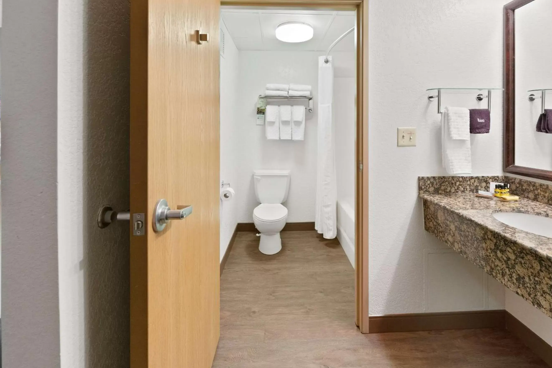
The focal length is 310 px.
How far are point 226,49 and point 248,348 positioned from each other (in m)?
2.45

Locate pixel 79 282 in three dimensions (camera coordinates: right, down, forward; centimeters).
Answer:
(-43, 22, 69)

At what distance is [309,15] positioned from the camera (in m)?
2.59

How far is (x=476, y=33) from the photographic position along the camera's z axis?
1.70 m

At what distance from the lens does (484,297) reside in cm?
177

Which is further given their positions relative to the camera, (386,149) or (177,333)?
(386,149)

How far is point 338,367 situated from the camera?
1.47 m

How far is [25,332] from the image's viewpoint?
0.62 m

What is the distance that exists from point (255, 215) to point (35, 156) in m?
2.40

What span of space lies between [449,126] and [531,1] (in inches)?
28.6

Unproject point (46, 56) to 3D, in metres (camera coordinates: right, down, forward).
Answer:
(-0.44, -0.25, 0.61)

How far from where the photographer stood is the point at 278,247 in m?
3.03

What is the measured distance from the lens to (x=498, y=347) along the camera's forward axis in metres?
1.59

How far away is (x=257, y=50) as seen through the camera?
11.8 ft

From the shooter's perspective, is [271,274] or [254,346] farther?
[271,274]

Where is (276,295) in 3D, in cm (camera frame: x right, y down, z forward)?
(0, 80, 218)

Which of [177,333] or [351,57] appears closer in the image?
[177,333]

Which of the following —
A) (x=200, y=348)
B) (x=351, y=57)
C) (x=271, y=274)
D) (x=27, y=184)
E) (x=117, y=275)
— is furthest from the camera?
(x=351, y=57)

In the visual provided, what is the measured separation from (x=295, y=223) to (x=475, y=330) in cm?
226

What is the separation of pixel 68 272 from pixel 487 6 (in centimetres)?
226

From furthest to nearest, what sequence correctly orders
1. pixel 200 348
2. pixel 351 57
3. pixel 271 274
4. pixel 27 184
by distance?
pixel 351 57 > pixel 271 274 > pixel 200 348 > pixel 27 184

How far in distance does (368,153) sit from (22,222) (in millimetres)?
1517

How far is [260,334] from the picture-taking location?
1732 millimetres
